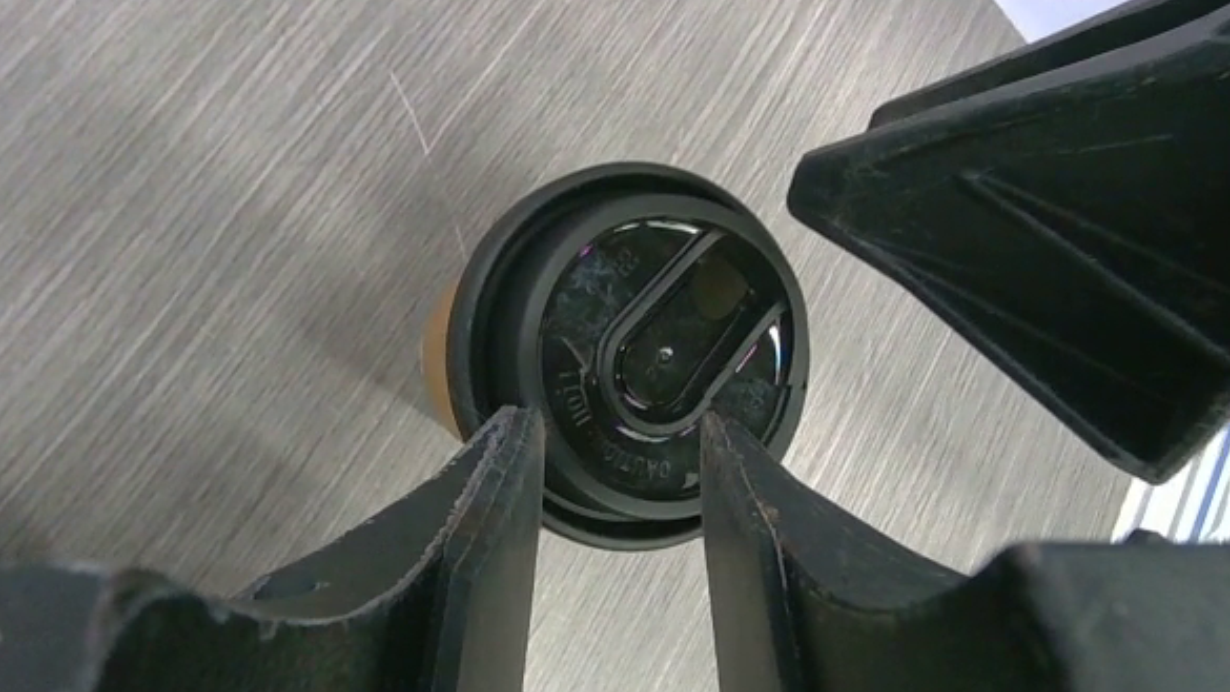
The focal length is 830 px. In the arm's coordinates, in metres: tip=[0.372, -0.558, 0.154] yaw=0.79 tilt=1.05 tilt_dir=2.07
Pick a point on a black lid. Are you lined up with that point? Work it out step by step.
Black lid: pixel (627, 306)
Spot straight below the gripper: (568, 425)
Gap right in the picture ≈ 0.012 m
Gap up in the picture ≈ 0.025 m
Picture right, in the arm's axes = (cos(yaw), sin(yaw)) = (cos(0.79), sin(0.79)) = (0.704, 0.710)
Picture up, in the arm's axes = (-sin(yaw), cos(yaw)) = (-0.710, 0.704)
Move = gap right × picture right + gap up × picture up = 0.012 × (0.704, 0.710) + 0.025 × (-0.710, 0.704) = (-0.009, 0.026) m
Goal = tip + move = (0.372, -0.558) + (-0.009, 0.026) = (0.363, -0.532) m
Length of the move = √((-0.009)² + 0.026²) = 0.028 m
Lined up (within 0.02 m)? 0.028 ≥ 0.02, so no
